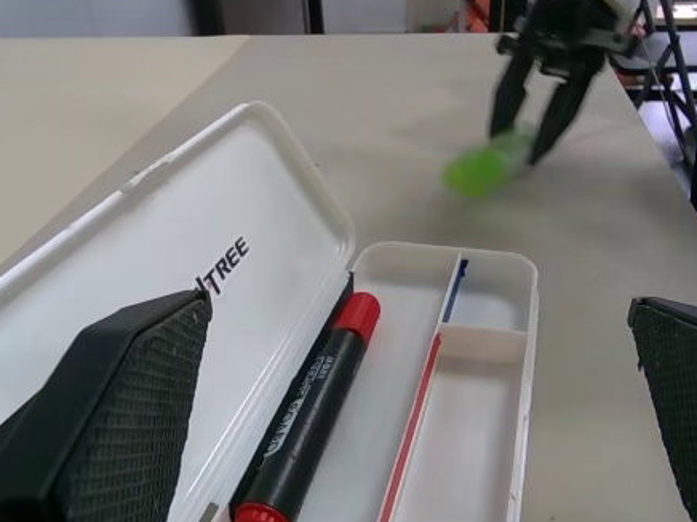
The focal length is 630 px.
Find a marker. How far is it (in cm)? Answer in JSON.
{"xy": [272, 503], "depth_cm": 18.9}
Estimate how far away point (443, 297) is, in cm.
29.8
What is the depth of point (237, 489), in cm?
19.8
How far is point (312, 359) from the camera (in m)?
0.245
